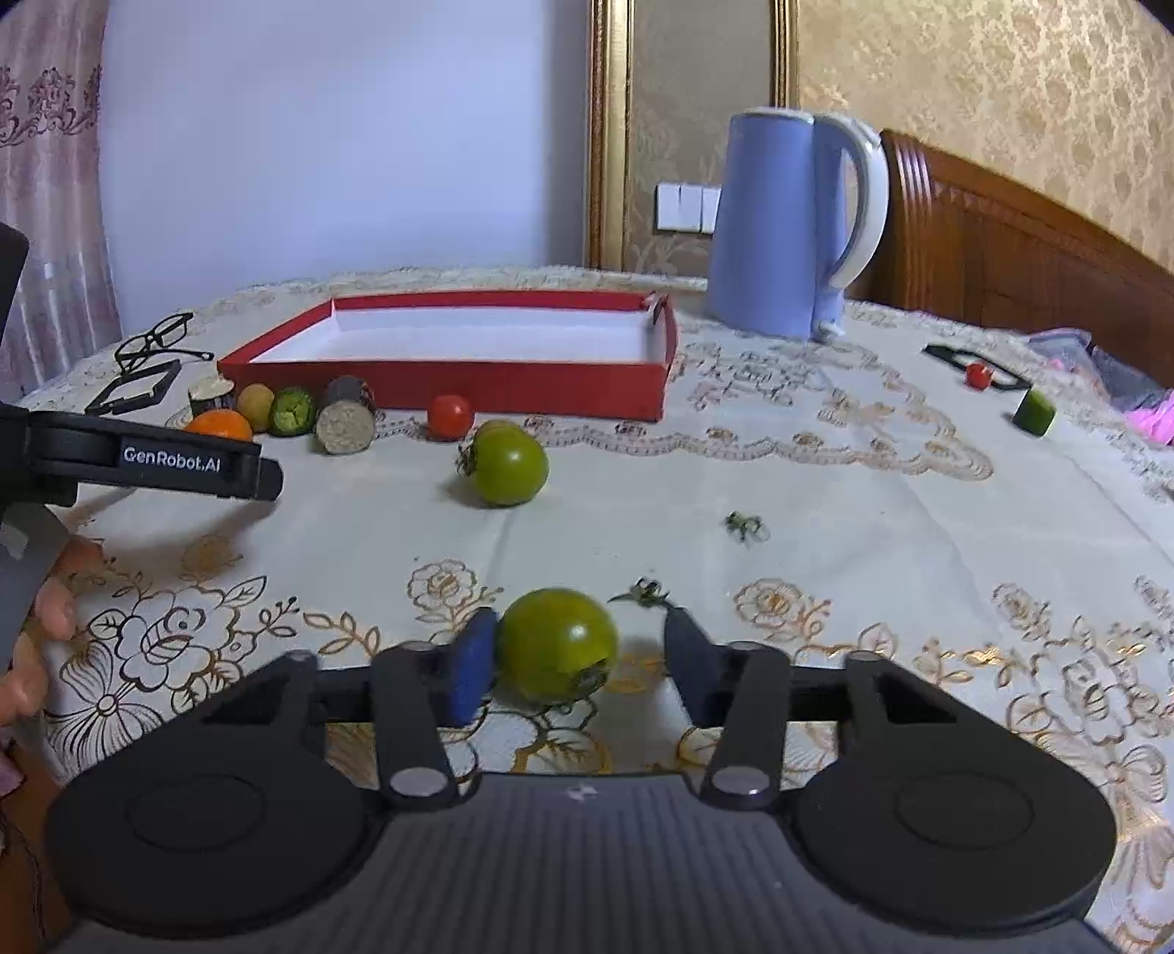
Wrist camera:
The red tomato @ (978, 374) has a depth from the camera of 0.404 m.
distance from the empty red tray @ (513, 388) to the red tomato @ (978, 374) is roughly 0.420 m
The green tomato @ (507, 466) is roughly 0.034 m across.
The depth of the green tomato @ (507, 466) is 0.225 m.
In this image, the depth of the blue kettle is roughly 0.443 m.
Measured from the camera, the empty red tray is 0.309 m away.
